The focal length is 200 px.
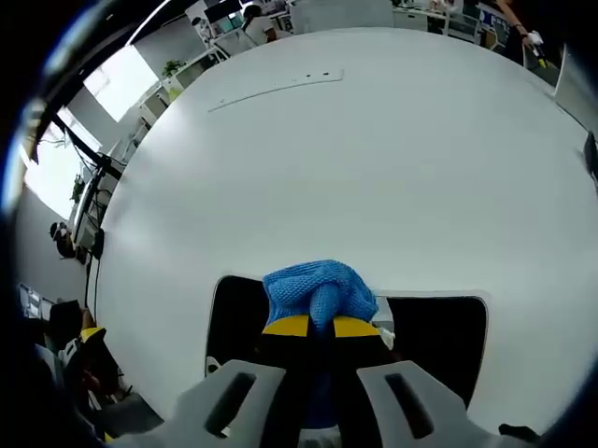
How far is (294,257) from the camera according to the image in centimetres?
16.2

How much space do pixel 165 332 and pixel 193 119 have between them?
444 millimetres

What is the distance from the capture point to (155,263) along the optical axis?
0.208 meters

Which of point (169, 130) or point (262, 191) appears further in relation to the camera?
point (169, 130)

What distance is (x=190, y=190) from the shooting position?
0.241 metres

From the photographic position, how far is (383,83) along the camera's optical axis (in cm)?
23.9

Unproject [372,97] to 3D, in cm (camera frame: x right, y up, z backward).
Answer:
(8.9, 18.4, -22.7)

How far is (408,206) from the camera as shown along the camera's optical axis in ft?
0.504

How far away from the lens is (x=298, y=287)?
0.106 metres

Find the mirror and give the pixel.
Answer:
(439, 331)

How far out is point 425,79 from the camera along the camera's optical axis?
9.02 inches

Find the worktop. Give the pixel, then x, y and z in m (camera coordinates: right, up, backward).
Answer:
(355, 159), at (0.046, 0.068, -0.187)

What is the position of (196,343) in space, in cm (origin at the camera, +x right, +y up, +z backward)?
(-11.7, -12.1, -15.1)

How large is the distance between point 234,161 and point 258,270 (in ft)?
0.503

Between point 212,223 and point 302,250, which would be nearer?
point 302,250

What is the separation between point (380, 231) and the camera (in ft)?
0.499

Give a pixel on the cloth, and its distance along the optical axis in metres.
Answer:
[318,289], 0.105 metres

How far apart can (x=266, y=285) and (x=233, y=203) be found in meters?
0.123

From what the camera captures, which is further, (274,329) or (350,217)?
(350,217)

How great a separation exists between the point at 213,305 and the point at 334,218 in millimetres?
139
